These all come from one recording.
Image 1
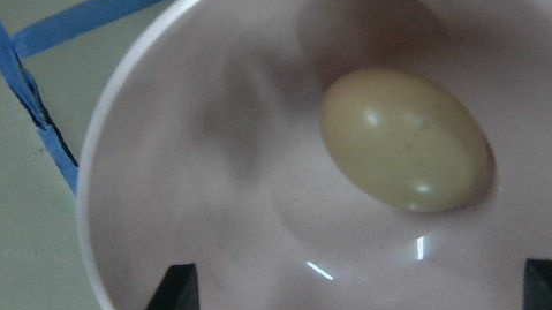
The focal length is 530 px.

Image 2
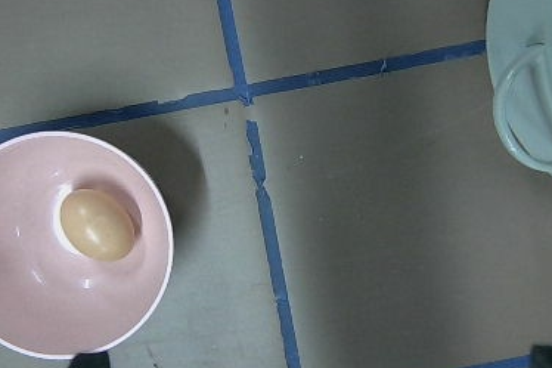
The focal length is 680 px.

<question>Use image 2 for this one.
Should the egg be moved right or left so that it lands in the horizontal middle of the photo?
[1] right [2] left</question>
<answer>1</answer>
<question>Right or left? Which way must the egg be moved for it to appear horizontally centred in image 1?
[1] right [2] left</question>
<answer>2</answer>
